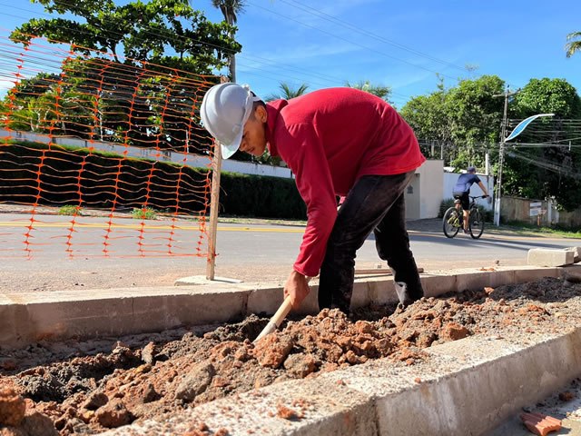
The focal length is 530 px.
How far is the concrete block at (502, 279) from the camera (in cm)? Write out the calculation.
Opposite edges: (490, 279), (514, 277)
Physical span ≈ 24.6 cm
Apparent span = √((514 - 490)² + (279 - 277)²) = 24 px
Depth = focal length × physical span / apparent span = 530 × 24.6 / 24 = 543.2 cm
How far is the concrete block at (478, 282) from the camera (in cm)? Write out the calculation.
Opposite edges: (456, 276), (495, 271)
Physical span ≈ 37.7 cm
Apparent span = √((495 - 456)² + (276 - 271)²) = 39 px
Depth = focal length × physical span / apparent span = 530 × 37.7 / 39 = 512.3 cm
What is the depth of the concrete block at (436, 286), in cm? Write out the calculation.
Opposite edges: (422, 286), (455, 284)
Physical span ≈ 29.5 cm
Apparent span = √((455 - 422)² + (286 - 284)²) = 33 px
Depth = focal length × physical span / apparent span = 530 × 29.5 / 33 = 473.8 cm
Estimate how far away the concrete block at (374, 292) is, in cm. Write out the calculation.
Opposite edges: (351, 300), (397, 295)
Physical span ≈ 37.9 cm
Apparent span = √((397 - 351)² + (300 - 295)²) = 46 px
Depth = focal length × physical span / apparent span = 530 × 37.9 / 46 = 436.7 cm
